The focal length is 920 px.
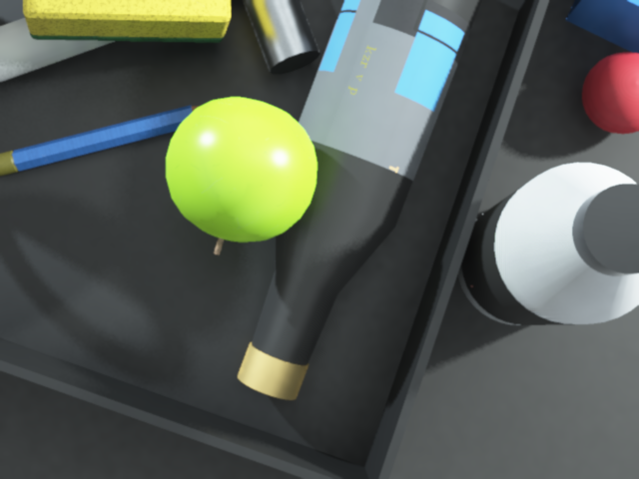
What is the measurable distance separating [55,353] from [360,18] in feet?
0.724

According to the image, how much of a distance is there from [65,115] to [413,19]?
0.186 metres

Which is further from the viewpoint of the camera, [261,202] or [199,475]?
[199,475]

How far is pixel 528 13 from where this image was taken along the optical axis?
0.425 meters

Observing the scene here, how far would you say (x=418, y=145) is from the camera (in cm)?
41.7

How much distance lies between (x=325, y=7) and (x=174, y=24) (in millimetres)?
89

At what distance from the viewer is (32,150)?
45.6 centimetres

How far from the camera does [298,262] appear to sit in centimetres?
41.8

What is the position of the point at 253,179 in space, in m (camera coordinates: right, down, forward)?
(-0.026, -0.024, 0.359)

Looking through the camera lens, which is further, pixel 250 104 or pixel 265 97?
pixel 265 97

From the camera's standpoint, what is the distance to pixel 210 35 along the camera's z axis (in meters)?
0.442

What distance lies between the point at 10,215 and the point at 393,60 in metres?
0.209

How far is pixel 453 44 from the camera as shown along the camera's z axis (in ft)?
1.351

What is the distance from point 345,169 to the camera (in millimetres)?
403

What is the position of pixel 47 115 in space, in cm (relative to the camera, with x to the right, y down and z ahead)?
(-13.9, -6.3, 46.8)

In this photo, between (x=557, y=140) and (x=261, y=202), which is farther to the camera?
(x=557, y=140)

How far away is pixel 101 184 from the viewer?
1.523ft

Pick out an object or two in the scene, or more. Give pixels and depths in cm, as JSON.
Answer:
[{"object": "pencil", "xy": [93, 141], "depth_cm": 45.6}]
